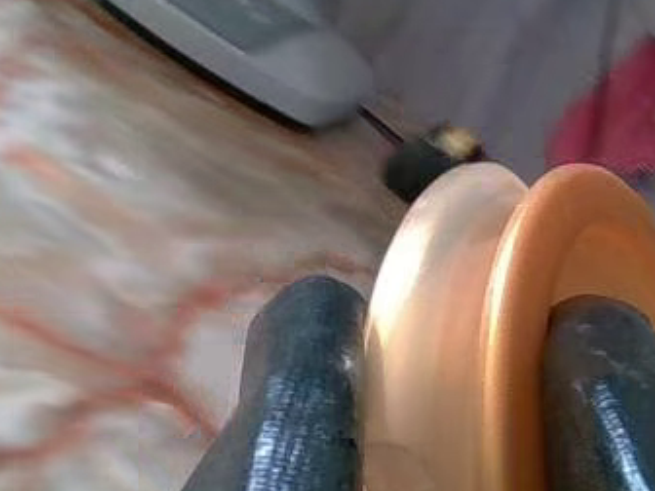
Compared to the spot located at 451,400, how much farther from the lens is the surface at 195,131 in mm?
439 millimeters
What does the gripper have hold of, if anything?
It seems to be holding a rounded, shiny orange object with a thick rim.
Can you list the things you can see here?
There are two dark gripper fingers, a rounded orange object, a grey-white object, a small dark item with a pale yellowish end, something pink, and a pale surface with reddish streaks.
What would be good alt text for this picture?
Close-up of dark gripper fingers at a glossy orange rounded object above a pale surface with reddish streaks.
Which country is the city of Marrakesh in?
Morocco
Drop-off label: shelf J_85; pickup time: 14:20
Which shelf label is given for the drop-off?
J_85
